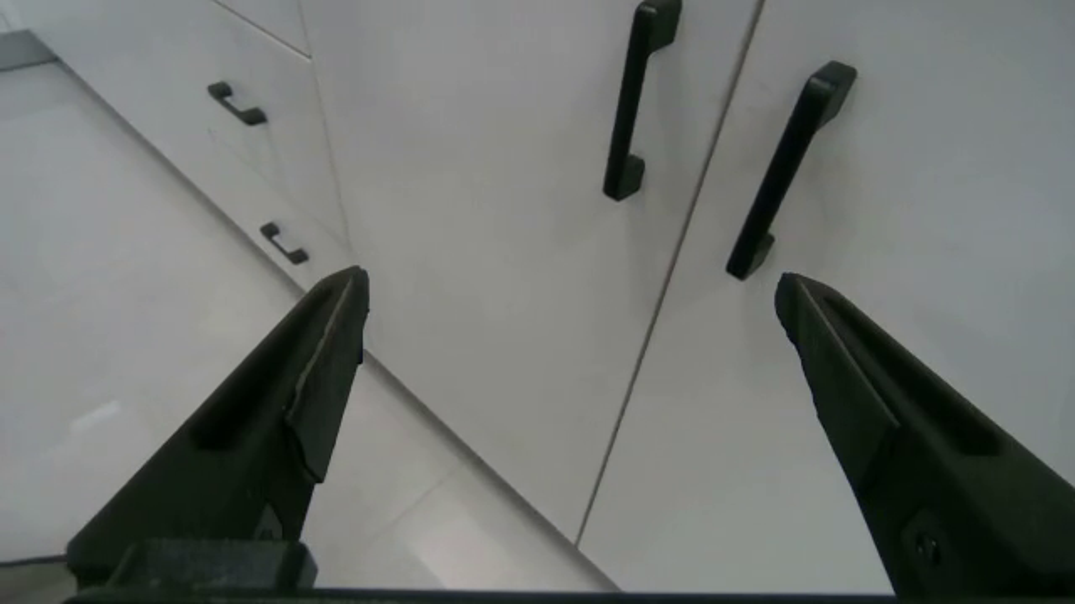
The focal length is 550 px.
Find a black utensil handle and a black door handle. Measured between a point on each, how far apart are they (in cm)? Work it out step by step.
Black utensil handle: pixel (252, 116), depth ≈ 60.9 cm
Black door handle: pixel (823, 94), depth ≈ 19.7 cm
Gap across the image ≈ 44.1 cm
Depth gap = 60.9 - 19.7 = 41.2 cm
Distance = √(gap across the image² + depth gap²) = √(44.1² + 41.2²) = 60.4 cm
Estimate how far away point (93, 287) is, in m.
1.02
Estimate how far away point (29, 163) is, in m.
1.28
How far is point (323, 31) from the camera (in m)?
0.44
